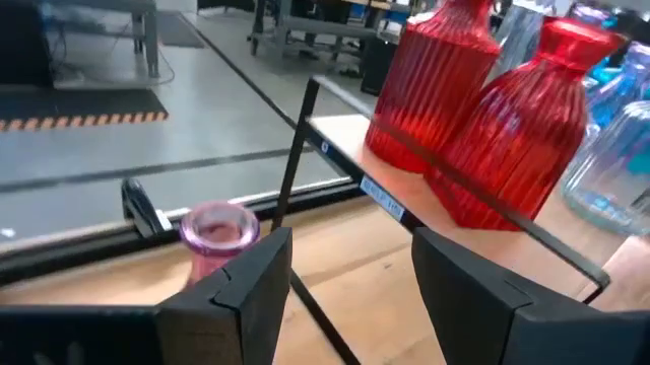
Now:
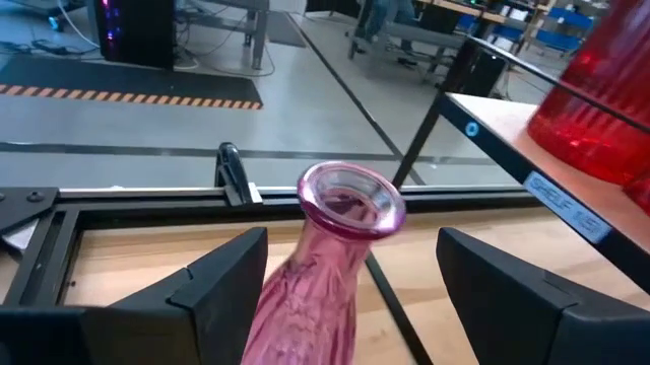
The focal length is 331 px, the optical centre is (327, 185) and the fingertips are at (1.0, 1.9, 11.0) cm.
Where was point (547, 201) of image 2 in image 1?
[374, 196]
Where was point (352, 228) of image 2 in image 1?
[223, 249]
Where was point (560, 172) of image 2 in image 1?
[382, 173]
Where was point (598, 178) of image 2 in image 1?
[409, 171]
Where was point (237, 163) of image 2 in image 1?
[142, 197]
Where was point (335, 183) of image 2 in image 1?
[209, 219]
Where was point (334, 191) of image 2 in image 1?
[209, 225]
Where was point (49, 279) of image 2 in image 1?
out of view
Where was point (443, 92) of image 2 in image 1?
[303, 116]
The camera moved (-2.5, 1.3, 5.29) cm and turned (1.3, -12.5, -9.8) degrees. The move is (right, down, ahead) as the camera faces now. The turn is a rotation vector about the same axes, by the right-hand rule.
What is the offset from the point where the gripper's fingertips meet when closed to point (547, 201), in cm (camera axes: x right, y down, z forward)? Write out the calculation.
Match in image 1: (374, 196)
Lens distortion: small
With the camera's turn undone = (374, 196) rotated by (-1.3, 12.5, 9.8) degrees = (448, 219)
Parallax in x = 448 - 547 = -99 px
Pixels from centre = 448 - 327 = 121 px
Depth = (focal length * move right - pixels from centre * move ahead) / parallax = (331 * (-2.5) - 121 * 5.29) / (-99) = (-827.5 - 640.09) / (-99) = -1467.59 / (-99) = 14.8 cm
Right of the camera ~ 10.0 cm
Down from the camera ~ 0.7 cm
From the fingertips = (right, down, depth) - fingertips = (10.0, 0.7, 14.8) - (1.0, 1.9, 11.0) = (9.0, -1.2, 3.8) cm
If I closed now, would that point be between the fingertips? no
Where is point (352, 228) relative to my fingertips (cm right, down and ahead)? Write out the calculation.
Match in image 1: (223, 249)
Lens distortion: small
With the camera's turn undone = (223, 249) rotated by (-1.3, 12.5, 9.8) degrees = (288, 242)
Parallax in x = 288 - 352 = -64 px
Pixels from centre = 288 - 327 = -39 px
Depth = (focal length * move right - pixels from centre * move ahead) / parallax = (331 * (-2.5) - (-39) * 5.29) / (-64) = (-827.5 - (-206.31)) / (-64) = -621.19 / (-64) = 9.7 cm
Right of the camera = (x - centre x) * depth / focal length = (352 - 327) * 9.7 / 331 = 0.7 cm
Down from the camera = (y - centre y) * depth / focal length = (228 - 185) * 9.7 / 331 = 1.3 cm
From the fingertips = (right, down, depth) - fingertips = (0.7, 1.3, 9.7) - (1.0, 1.9, 11.0) = (-0.3, -0.6, -1.3) cm
If I closed now, would that point be between the fingertips? maybe
